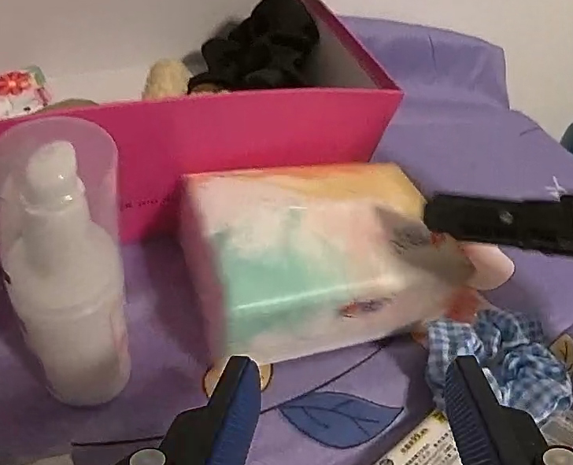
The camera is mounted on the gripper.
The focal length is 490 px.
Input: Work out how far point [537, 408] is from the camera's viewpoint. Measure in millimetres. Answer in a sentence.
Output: Point [537, 408] has a depth from the camera of 182 mm.
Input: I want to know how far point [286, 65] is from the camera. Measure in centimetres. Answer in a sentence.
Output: In camera coordinates, point [286, 65] has a depth of 31.4 cm.
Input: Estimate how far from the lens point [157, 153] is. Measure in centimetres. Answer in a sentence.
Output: In this image, the depth of point [157, 153] is roughly 21.7 cm.
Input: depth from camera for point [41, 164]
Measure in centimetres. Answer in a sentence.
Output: The distance between the lens and point [41, 164] is 12.5 cm.
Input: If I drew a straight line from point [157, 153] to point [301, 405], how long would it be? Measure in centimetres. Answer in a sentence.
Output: The Euclidean distance from point [157, 153] to point [301, 405] measures 13.1 cm.
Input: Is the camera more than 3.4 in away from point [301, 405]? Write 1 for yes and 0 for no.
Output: 1
